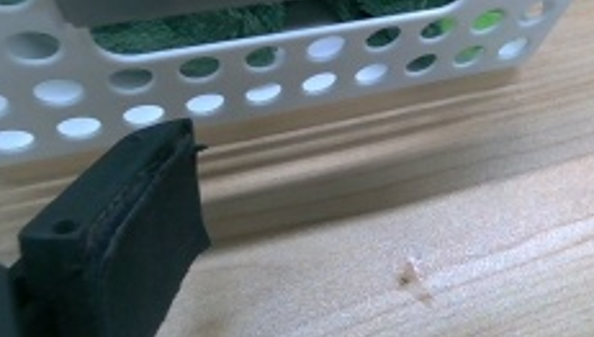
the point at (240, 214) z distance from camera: 14.1 cm
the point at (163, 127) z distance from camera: 9.4 cm
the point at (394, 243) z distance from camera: 13.9 cm
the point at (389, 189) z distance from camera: 14.6 cm
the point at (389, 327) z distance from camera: 12.9 cm
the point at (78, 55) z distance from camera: 10.6 cm
